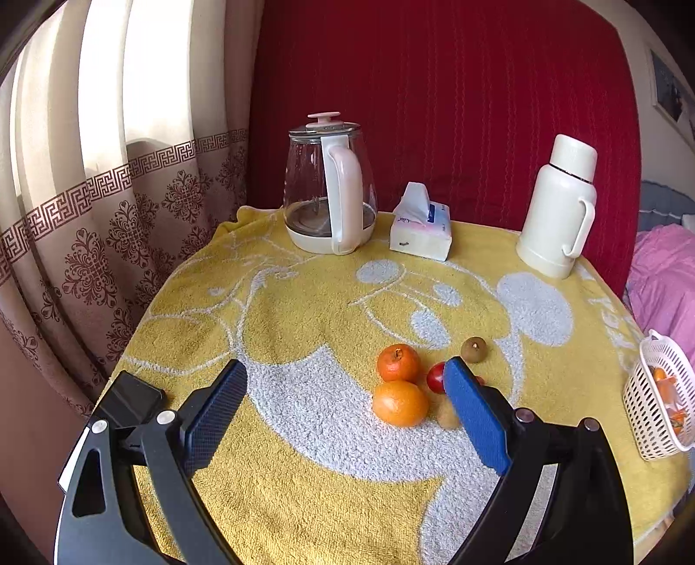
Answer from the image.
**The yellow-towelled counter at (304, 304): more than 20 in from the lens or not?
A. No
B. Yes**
A

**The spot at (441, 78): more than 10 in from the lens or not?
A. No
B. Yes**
B

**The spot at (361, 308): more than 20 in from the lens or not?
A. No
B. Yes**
A

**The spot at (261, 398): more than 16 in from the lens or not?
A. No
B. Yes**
A

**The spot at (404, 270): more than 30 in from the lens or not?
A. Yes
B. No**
B

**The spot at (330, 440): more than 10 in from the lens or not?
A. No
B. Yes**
A

